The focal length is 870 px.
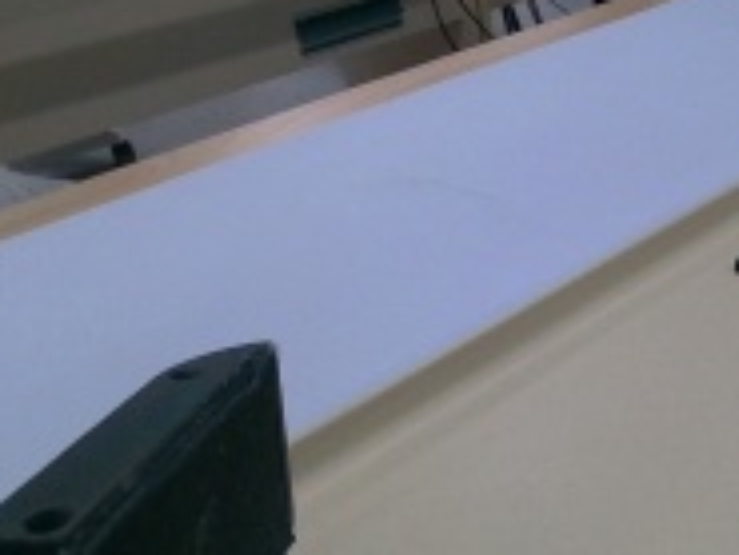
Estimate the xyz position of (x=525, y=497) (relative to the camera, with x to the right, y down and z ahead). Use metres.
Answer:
(0.038, 0.054, 0.209)

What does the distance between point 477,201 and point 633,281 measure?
0.096 metres

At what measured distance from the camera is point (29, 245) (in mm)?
403

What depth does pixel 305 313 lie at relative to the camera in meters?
0.310

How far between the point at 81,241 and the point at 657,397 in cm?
26.1

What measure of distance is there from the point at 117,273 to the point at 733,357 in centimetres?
23.8

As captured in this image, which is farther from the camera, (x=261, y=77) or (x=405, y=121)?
(x=261, y=77)

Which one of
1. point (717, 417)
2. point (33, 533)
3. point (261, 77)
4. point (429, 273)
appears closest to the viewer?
point (33, 533)

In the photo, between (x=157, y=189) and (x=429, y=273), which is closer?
(x=429, y=273)

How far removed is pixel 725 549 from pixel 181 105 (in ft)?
4.439

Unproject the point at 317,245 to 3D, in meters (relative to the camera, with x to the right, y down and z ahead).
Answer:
(-0.018, -0.012, 0.351)

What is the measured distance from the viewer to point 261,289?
33.1cm

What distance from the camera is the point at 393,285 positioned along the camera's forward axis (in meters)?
0.313

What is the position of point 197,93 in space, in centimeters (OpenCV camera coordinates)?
(-25.3, -28.1, 144.6)

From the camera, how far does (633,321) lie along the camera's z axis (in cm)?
26.1

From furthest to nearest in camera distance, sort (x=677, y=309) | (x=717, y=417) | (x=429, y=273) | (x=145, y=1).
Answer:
(x=145, y=1) > (x=429, y=273) > (x=677, y=309) > (x=717, y=417)

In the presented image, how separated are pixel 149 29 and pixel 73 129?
183 mm

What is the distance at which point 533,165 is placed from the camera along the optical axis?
1.233 ft

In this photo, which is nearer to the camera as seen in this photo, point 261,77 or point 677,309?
point 677,309

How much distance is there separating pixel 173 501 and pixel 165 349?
0.781ft

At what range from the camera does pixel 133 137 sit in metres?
1.441

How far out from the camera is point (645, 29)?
51.3 cm

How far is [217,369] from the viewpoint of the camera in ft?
0.299
